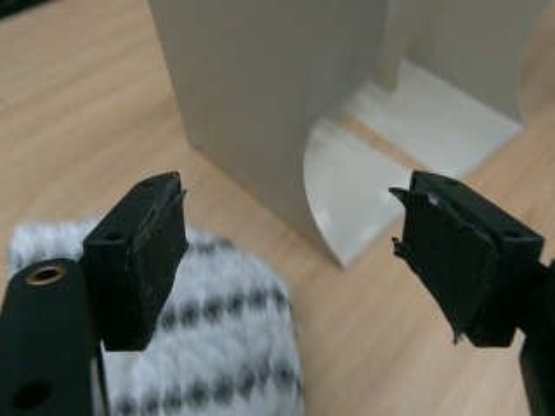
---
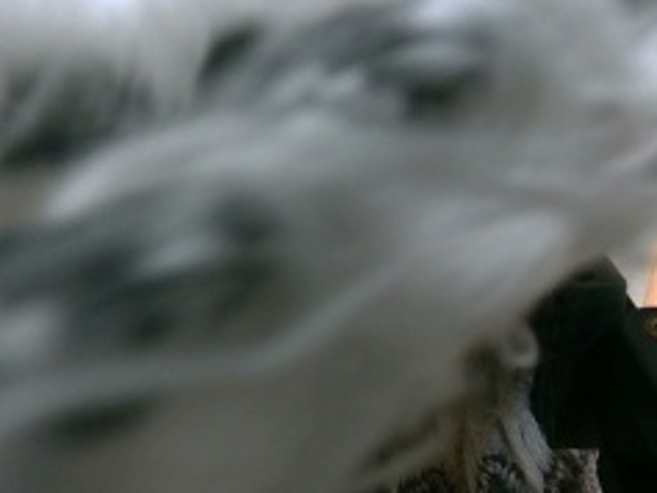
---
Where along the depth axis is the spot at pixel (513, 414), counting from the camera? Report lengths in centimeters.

7.9 centimeters

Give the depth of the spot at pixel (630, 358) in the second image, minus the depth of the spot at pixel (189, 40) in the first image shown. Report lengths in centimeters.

-11.4 centimeters

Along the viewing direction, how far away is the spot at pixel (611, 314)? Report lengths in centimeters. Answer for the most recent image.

7.3 centimeters

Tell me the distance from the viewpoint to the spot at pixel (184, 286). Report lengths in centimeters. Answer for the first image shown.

17.0 centimeters

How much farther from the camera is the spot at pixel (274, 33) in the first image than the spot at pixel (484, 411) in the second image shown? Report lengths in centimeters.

6.0 centimeters

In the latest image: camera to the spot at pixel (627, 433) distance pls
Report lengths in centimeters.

6.8 centimeters

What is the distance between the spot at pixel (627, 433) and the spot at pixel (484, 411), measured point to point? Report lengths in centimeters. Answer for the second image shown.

1.9 centimeters

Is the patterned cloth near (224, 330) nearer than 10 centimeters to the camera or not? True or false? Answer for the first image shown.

False

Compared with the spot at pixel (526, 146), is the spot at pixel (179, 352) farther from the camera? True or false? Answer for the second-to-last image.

False

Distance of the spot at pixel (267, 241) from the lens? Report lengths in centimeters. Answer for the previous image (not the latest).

21.3 centimeters

